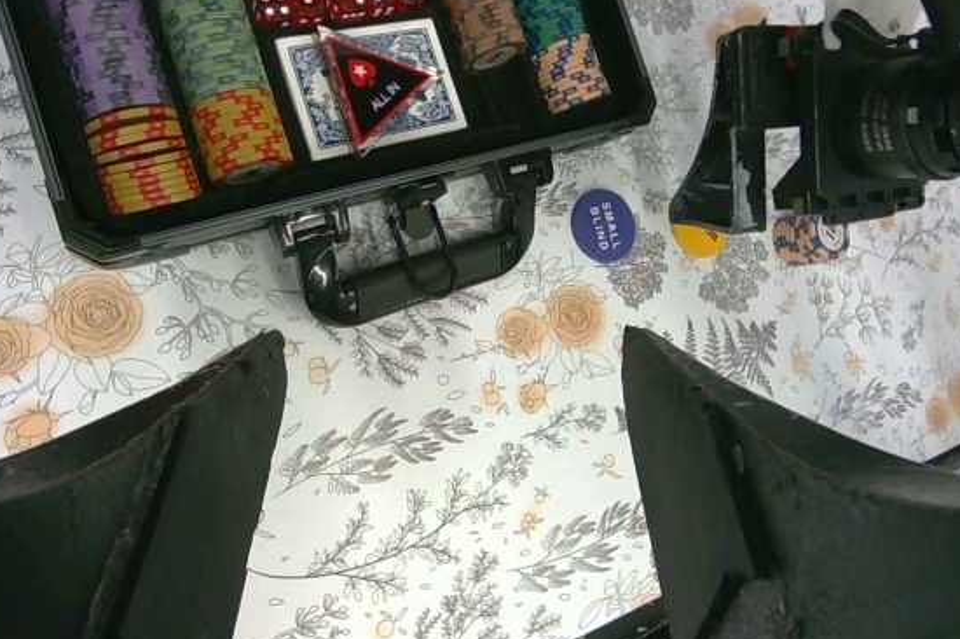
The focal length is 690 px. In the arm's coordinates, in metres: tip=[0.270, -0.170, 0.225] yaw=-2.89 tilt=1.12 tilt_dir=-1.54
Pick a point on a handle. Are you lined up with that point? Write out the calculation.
Handle: at (355, 301)
Spot straight below the gripper: (280, 379)
Offset right in the image ≈ 0.031 m
Offset up in the image ≈ 0.039 m
Image right, in the arm's axes = (cos(yaw), sin(yaw)) = (cos(-2.89), sin(-2.89)) = (-0.969, -0.249)
Image up, in the arm's axes = (-sin(yaw), cos(yaw)) = (0.249, -0.969)
Move = offset right × image right + offset up × image up = 0.031 × (-0.969, -0.249) + 0.039 × (0.249, -0.969) = (-0.020, -0.046) m
Target = tip + move = (0.270, -0.170) + (-0.020, -0.046) = (0.250, -0.216) m
Distance to move = √((-0.020)² + (-0.046)²) = 0.050 m
Lined up (within 0.02 m)? 0.050 ≥ 0.02, so no
